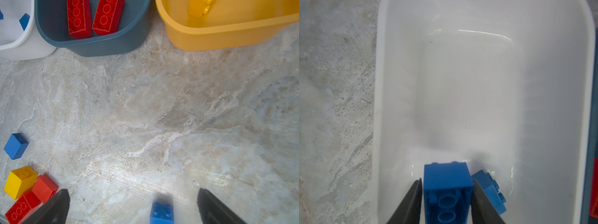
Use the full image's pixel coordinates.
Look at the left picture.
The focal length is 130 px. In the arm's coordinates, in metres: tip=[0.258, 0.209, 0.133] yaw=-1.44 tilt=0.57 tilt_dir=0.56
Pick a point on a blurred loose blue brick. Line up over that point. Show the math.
Blurred loose blue brick: at (161, 220)
Going straight down, the gripper lands at: (153, 157)
Error right in the image ≈ 0.013 m
Error up in the image ≈ -0.069 m
Image right, in the arm's axes = (cos(yaw), sin(yaw)) = (cos(-1.44), sin(-1.44)) = (0.130, -0.991)
Image up, in the arm's axes = (-sin(yaw), cos(yaw)) = (0.991, 0.130)
Move = error right × image right + error up × image up = 0.013 × (0.130, -0.991) + (-0.069) × (0.991, 0.130) = (-0.067, -0.022) m
Target = tip + move = (0.258, 0.209) + (-0.067, -0.022) = (0.191, 0.187) m
Distance to move = √((-0.067)² + (-0.022)²) = 0.071 m
Lined up before moving (within 0.02 m)? 0.071 ≥ 0.02, so no
